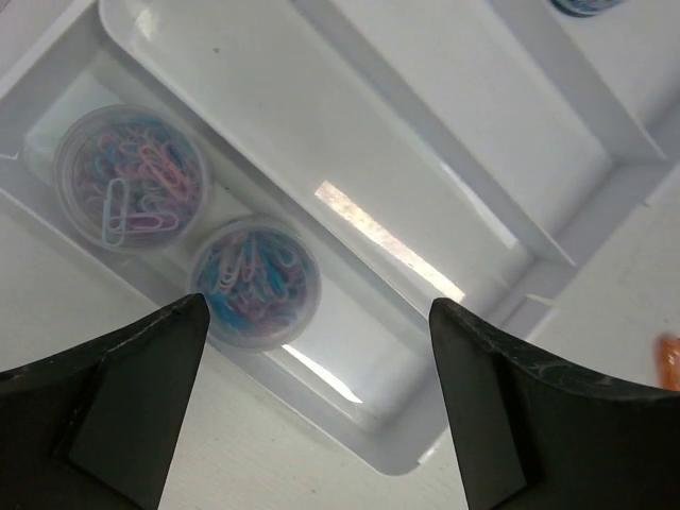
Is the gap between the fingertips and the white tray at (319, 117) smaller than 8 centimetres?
No.

